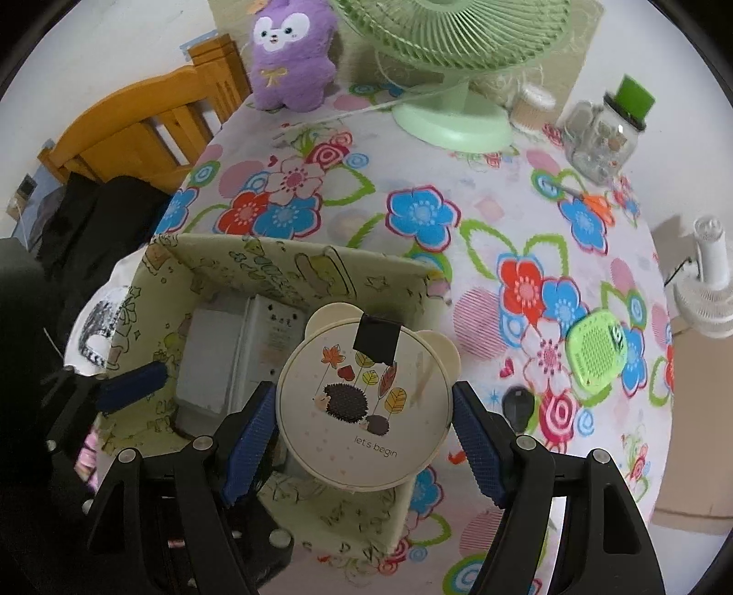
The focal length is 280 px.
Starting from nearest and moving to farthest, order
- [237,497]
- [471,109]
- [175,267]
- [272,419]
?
[237,497]
[272,419]
[175,267]
[471,109]

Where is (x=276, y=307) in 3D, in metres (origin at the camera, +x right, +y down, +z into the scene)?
(-0.063, -0.004, 0.194)

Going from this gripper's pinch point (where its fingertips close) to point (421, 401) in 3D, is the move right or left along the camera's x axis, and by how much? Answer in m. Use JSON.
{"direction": "right", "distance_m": 0.022}

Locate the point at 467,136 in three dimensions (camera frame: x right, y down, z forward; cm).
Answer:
(13.0, -22.4, 28.7)

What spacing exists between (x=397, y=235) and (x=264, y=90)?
31.4 centimetres

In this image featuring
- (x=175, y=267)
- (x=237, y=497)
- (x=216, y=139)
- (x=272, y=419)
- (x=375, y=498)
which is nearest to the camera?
(x=237, y=497)

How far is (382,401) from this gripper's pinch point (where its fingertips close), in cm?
2.1

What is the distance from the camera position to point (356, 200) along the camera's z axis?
0.896 ft

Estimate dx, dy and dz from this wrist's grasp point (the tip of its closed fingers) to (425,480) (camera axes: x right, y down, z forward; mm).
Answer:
(47, 96, 62)

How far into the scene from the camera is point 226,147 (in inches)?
12.57

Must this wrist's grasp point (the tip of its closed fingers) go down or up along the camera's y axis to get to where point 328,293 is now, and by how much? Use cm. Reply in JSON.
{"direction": "up", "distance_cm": 4.9}

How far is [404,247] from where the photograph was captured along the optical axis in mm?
253

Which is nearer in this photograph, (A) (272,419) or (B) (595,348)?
(A) (272,419)

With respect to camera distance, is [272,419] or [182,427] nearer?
[272,419]

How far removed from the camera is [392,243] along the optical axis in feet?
0.835

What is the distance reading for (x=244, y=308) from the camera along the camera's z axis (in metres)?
0.206

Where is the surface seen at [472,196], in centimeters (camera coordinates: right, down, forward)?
(11.8, -12.8, 27.3)

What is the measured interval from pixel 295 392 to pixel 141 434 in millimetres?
150

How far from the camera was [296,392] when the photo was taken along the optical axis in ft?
0.366

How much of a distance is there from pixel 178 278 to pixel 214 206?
148 millimetres

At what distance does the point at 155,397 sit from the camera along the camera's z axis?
16.7 cm

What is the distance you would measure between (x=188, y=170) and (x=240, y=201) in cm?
49.2

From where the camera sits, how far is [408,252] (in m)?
0.251

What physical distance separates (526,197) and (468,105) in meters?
0.166

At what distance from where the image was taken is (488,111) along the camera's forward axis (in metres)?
0.300

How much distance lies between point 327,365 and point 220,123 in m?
0.568

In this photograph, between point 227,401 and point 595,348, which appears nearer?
point 227,401
